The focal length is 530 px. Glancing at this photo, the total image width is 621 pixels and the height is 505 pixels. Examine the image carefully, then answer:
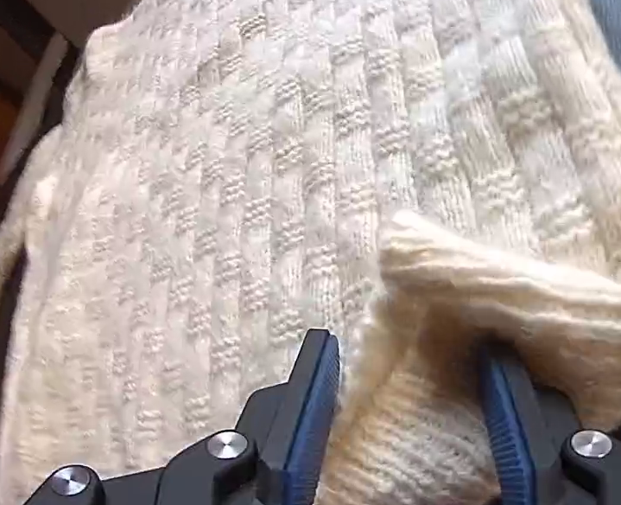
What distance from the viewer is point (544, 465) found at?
74 millimetres

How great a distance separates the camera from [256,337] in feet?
0.63

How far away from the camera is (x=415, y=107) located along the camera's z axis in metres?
0.18

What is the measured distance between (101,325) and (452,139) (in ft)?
0.70

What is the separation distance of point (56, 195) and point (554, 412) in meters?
0.45

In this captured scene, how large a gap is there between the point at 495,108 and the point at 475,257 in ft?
0.23

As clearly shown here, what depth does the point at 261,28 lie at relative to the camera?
289 millimetres

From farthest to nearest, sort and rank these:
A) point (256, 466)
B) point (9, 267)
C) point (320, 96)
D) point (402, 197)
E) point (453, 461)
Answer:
point (9, 267), point (320, 96), point (402, 197), point (453, 461), point (256, 466)

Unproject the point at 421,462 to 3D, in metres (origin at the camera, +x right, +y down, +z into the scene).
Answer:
(0.024, 0.050, 0.117)

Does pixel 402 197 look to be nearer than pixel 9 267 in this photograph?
Yes

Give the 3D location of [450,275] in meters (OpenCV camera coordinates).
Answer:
(0.028, 0.005, 0.106)

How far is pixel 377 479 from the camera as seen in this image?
0.396ft

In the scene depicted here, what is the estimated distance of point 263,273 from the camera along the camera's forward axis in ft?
0.67

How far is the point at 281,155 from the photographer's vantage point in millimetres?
225

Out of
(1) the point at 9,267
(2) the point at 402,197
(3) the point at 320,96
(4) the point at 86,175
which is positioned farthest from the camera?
(1) the point at 9,267

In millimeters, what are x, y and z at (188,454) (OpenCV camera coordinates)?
(-21, 34, 84)

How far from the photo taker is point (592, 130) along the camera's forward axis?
12.5 centimetres

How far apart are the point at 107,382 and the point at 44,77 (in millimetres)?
1029

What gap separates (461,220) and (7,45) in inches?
76.09

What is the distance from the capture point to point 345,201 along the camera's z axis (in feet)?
0.61

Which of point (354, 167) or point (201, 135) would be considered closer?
point (354, 167)

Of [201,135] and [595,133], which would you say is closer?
[595,133]

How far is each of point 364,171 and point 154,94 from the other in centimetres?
23.9
